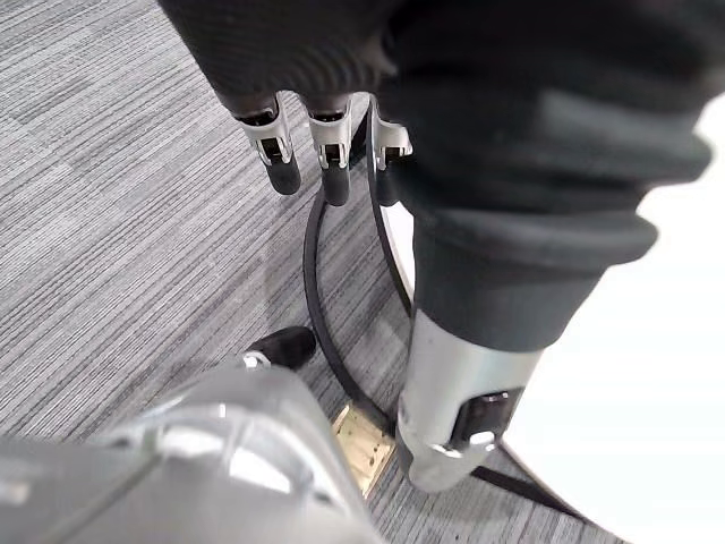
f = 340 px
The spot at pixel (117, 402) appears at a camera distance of 509 mm.
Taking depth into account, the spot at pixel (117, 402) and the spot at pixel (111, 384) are 28 mm apart.
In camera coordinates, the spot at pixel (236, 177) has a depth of 652 mm.
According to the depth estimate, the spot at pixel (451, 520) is 602 mm from the camera.
